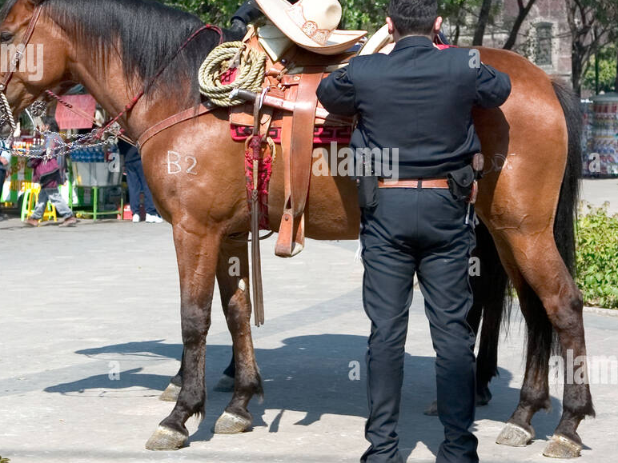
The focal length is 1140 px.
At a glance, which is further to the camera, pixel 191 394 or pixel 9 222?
pixel 9 222

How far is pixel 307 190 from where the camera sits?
627cm

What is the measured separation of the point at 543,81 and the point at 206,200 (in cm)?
200

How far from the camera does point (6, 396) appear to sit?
24.2ft

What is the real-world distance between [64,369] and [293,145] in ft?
9.54

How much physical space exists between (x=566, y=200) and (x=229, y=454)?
2387 mm

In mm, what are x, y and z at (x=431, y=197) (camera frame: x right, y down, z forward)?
(593, -166, 5505)

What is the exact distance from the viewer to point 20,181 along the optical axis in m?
20.9

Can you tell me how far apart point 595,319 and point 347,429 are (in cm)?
442

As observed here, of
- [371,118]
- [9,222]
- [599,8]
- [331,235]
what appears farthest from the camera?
[599,8]

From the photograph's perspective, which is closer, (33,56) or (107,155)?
(33,56)

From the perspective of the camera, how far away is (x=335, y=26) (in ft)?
20.8

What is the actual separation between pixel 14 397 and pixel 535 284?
3.39 meters

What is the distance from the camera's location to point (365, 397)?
748 centimetres

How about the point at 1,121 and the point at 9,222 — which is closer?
the point at 1,121

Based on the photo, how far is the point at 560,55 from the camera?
6127 centimetres

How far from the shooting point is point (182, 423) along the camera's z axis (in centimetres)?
630

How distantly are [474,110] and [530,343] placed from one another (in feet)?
4.69

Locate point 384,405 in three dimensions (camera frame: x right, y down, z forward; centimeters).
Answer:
(37, 85, 561)

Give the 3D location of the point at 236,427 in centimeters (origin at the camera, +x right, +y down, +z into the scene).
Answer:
(-41, 112, 661)

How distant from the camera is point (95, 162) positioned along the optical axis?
20.6 m

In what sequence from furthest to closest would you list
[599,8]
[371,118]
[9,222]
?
[599,8] > [9,222] > [371,118]

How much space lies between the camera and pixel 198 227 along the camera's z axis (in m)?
6.41
